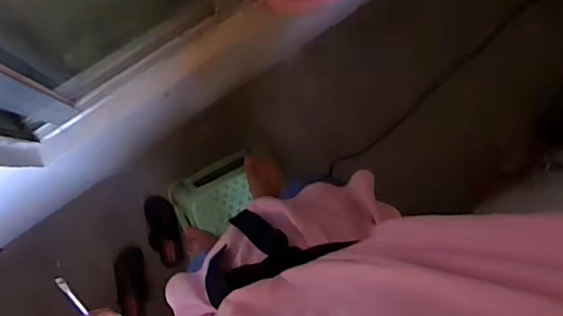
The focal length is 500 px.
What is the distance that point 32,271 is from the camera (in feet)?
5.942

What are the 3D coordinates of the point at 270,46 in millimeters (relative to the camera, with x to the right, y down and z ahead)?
(-36, -367, 1634)

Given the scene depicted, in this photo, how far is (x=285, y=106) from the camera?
66.02 inches

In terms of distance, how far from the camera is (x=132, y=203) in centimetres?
185.7

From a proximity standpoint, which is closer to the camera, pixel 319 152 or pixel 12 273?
pixel 319 152

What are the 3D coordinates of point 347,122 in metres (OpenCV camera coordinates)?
(0.202, -0.109, 1.526)

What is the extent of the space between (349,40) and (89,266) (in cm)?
126.3

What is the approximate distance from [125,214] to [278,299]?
5.008 feet

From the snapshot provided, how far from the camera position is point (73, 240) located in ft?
6.051

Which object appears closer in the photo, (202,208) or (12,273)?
(202,208)

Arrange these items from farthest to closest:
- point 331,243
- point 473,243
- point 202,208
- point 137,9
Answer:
point 202,208 > point 137,9 > point 331,243 > point 473,243

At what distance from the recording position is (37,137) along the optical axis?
1005 millimetres

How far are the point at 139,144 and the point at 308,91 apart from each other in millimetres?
634

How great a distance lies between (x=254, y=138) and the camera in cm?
182.4

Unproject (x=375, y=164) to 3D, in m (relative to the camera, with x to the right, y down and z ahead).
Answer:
(0.139, 0.010, 0.739)

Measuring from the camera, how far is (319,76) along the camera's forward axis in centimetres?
154.3

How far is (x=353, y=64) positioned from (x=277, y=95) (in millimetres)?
313

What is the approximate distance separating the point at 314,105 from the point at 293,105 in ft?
0.326

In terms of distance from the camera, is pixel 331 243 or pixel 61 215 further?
pixel 61 215

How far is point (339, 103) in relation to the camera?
5.006 ft

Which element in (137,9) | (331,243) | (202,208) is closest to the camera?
(331,243)

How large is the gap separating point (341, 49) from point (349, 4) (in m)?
0.150

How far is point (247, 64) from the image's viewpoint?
171.8cm
